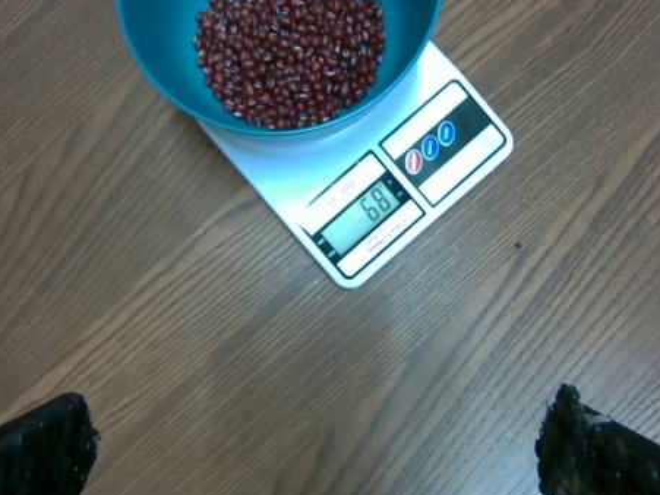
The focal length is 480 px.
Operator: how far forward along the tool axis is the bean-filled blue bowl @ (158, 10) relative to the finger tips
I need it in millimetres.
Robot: Around 233 mm.
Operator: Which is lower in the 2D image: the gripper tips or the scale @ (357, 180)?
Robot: The gripper tips.
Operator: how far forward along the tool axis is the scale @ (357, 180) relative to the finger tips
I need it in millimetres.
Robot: Around 231 mm.
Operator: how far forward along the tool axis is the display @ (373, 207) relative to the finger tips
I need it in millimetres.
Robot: Around 224 mm.
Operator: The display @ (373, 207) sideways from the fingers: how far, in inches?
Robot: 1.3 in to the right.
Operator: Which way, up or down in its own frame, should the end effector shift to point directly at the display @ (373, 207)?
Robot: Down.
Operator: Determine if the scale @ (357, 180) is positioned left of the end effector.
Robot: No.
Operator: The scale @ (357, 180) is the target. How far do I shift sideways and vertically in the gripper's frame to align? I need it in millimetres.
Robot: 22 mm to the right, 23 mm down.
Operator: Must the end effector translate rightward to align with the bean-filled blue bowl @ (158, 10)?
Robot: No.
